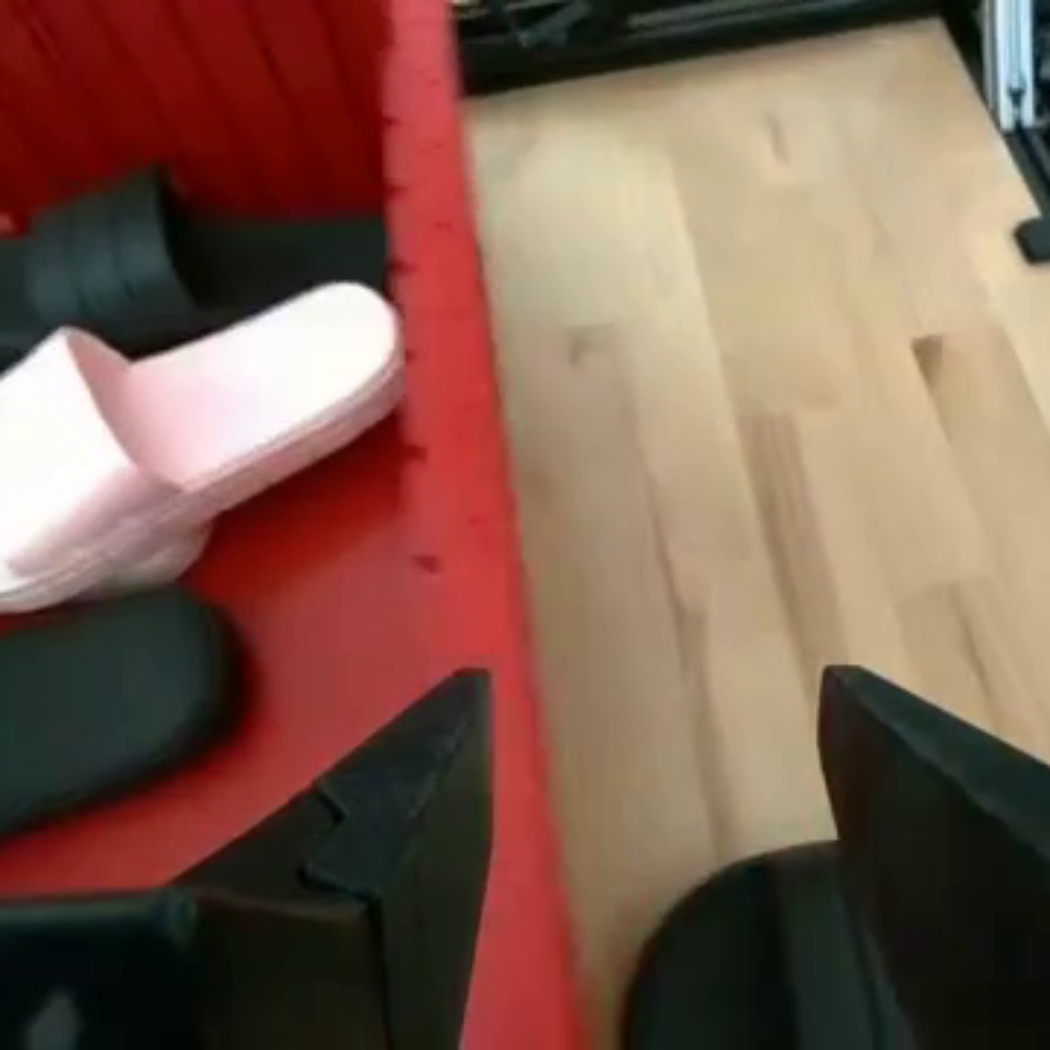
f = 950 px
Q: need width of the strap at (106,281)
A: roughly 2.7 inches
Q: What's the camera depth reading for the strap at (106,281)?
A: Its depth is about 17.0 inches.
